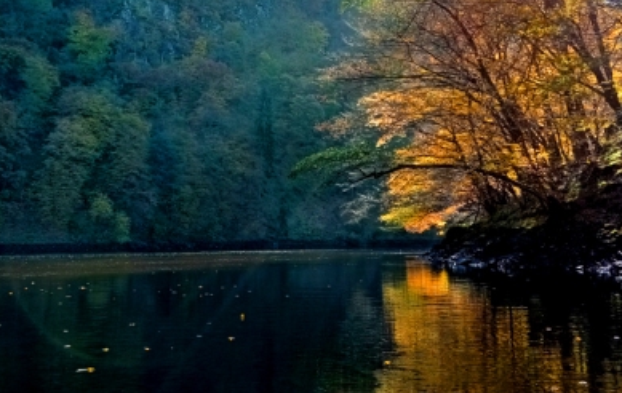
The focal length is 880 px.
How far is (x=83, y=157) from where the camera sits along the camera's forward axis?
2855 inches

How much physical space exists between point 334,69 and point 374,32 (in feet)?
9.88

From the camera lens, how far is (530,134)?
25.1 meters

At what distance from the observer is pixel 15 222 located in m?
68.7

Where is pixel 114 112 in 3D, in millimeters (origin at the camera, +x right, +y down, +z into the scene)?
(-17375, -7412, 76642)

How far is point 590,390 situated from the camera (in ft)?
25.5

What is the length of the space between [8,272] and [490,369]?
24.6 meters

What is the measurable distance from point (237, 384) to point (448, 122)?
20733 mm

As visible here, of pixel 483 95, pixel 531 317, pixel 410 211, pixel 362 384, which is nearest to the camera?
pixel 362 384

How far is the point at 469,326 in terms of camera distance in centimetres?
1252

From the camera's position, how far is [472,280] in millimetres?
23109

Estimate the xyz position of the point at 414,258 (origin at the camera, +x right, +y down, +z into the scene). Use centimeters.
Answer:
(506, 299, 4299)

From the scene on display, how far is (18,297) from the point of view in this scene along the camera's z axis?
1838 cm

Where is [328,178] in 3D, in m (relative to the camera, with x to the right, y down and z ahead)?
(0.53, -0.56, 26.45)

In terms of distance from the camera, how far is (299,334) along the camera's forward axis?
1208cm

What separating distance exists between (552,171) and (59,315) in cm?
1506

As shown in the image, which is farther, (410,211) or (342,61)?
(410,211)

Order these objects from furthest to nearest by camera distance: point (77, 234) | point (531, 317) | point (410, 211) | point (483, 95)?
point (77, 234), point (410, 211), point (483, 95), point (531, 317)

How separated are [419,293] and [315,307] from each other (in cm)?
384

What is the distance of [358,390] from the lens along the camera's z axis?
315 inches

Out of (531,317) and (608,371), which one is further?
(531,317)

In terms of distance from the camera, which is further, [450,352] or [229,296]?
[229,296]

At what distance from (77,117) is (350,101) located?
1050 inches
